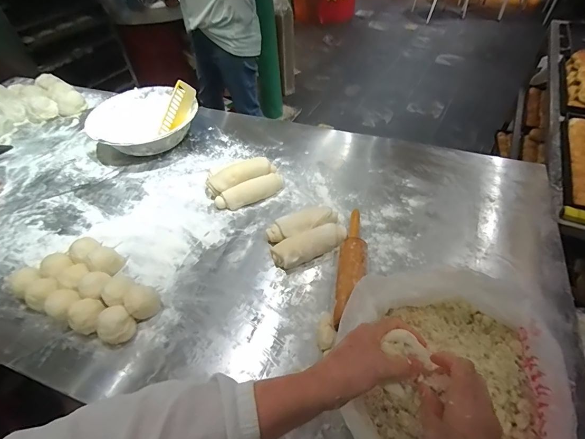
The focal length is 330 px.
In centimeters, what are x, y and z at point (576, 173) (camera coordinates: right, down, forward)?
(69.2, -11.1, 77.1)

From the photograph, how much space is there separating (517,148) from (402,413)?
1449 millimetres

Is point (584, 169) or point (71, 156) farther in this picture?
point (71, 156)

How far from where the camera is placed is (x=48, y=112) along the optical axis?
102.3cm

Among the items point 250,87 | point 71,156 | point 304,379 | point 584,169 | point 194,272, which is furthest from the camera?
point 250,87

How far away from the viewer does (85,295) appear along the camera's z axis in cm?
55.9

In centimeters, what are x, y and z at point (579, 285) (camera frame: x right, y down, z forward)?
(83.5, 19.3, 91.7)

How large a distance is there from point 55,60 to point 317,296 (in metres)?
1.780

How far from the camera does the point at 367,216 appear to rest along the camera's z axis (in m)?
0.695

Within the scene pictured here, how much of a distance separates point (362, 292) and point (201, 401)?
10.64 inches

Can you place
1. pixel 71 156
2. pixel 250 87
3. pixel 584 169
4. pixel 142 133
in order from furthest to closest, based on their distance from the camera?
1. pixel 250 87
2. pixel 142 133
3. pixel 71 156
4. pixel 584 169

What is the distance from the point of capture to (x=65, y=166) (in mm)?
872

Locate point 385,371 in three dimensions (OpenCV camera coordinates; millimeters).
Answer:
(100, 163, 344)

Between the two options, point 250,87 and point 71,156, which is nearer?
point 71,156

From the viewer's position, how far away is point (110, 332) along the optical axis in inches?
20.49

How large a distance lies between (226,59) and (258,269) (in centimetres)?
113.4

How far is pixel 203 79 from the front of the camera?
1627 mm

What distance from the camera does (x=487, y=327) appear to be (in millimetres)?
497

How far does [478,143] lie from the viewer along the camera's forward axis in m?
2.095

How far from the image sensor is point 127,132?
39.17 inches

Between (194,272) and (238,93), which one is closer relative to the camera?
(194,272)

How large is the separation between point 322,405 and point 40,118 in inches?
45.46

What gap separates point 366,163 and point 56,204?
74.1 centimetres
